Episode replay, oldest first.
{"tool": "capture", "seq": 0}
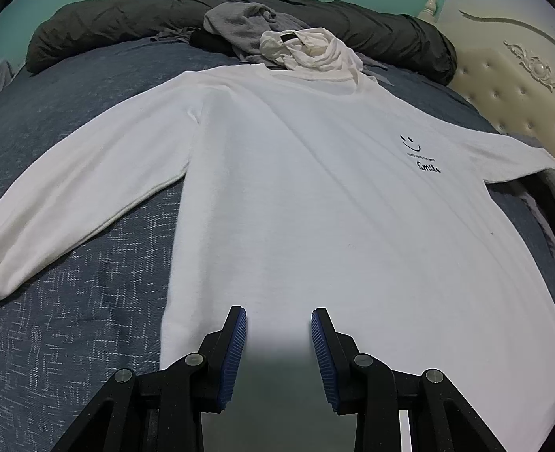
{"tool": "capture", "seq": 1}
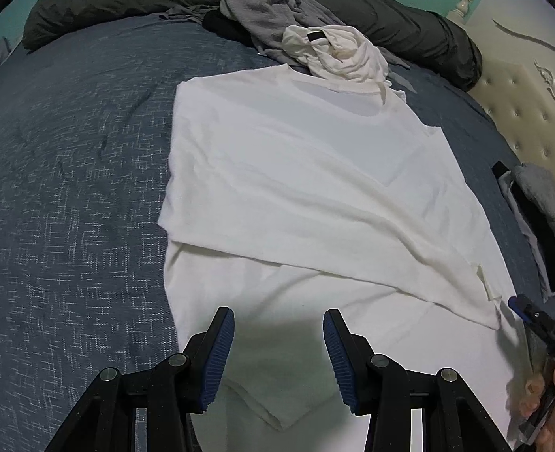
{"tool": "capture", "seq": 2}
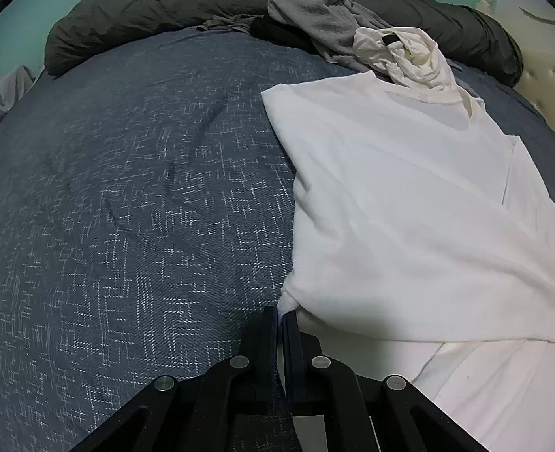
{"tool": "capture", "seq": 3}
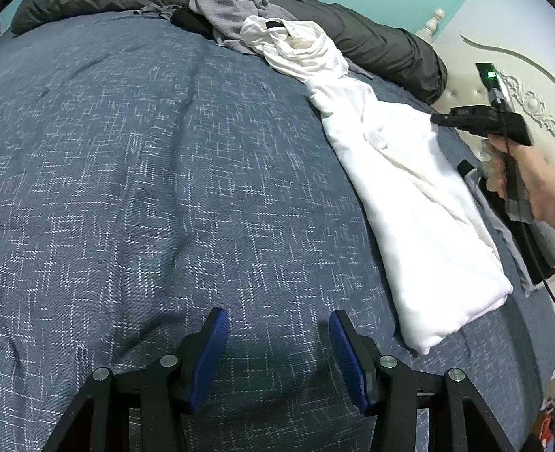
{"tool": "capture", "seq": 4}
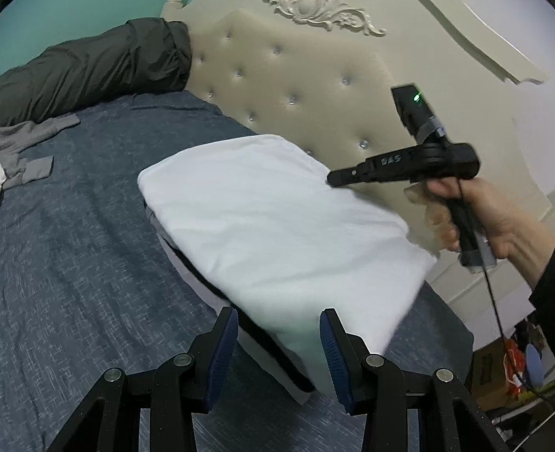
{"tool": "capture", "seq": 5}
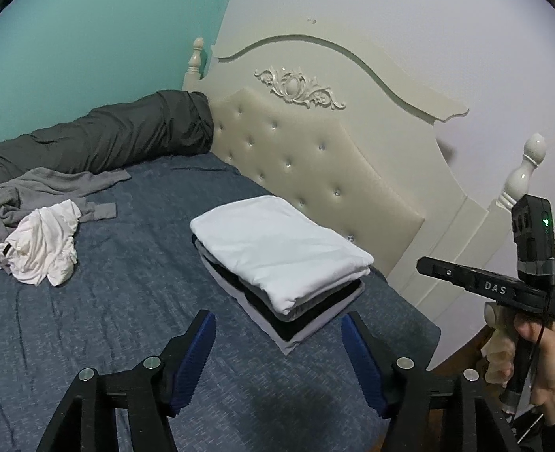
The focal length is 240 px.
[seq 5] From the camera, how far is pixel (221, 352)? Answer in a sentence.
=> Measured from the camera, pixel (221, 352) is 0.396 m away.
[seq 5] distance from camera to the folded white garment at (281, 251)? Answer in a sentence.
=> The camera depth at the folded white garment at (281, 251) is 0.441 m.
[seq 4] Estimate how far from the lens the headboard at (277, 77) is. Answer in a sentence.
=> Along the camera's viewing axis, the headboard at (277, 77) is 0.510 m out.
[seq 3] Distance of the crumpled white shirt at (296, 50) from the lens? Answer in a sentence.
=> From the lens, the crumpled white shirt at (296, 50) is about 0.354 m away.
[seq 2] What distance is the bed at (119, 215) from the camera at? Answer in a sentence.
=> From where the picture was taken, the bed at (119, 215) is about 0.148 m away.
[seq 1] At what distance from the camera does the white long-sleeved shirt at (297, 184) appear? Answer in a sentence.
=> Relative to the camera, the white long-sleeved shirt at (297, 184) sits at a depth of 0.231 m.
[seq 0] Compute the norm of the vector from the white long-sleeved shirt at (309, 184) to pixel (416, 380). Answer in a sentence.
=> The white long-sleeved shirt at (309, 184) and pixel (416, 380) sit about 0.171 m from each other.
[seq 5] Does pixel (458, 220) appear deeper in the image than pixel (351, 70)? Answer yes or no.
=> No.
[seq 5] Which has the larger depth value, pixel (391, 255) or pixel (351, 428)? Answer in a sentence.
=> Of the pair pixel (391, 255) and pixel (351, 428), the one farther out is pixel (391, 255).
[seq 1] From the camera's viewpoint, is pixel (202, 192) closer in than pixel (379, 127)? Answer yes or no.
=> Yes.
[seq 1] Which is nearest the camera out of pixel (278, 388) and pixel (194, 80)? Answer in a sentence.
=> Looking at pixel (278, 388) and pixel (194, 80), the camera sits closer to pixel (278, 388).
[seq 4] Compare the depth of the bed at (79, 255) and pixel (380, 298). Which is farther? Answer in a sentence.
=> Measured from the camera, the farther of the bed at (79, 255) and pixel (380, 298) is the bed at (79, 255).
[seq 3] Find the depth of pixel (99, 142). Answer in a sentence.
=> Relative to the camera, pixel (99, 142) sits at a depth of 0.136 m.
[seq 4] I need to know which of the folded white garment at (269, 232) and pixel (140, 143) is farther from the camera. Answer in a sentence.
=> Of the folded white garment at (269, 232) and pixel (140, 143), the one sitting further away is pixel (140, 143).
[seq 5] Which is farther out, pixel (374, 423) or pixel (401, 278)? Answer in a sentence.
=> Comparing pixel (401, 278) and pixel (374, 423), the more distant object is pixel (401, 278).
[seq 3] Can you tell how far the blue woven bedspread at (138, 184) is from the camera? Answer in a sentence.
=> Seen from the camera, the blue woven bedspread at (138, 184) lies at a depth of 0.130 m.
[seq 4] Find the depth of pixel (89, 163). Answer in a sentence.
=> The distance between the lens and pixel (89, 163) is 0.393 m.
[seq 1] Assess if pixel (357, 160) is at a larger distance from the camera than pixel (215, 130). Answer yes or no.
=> Yes.
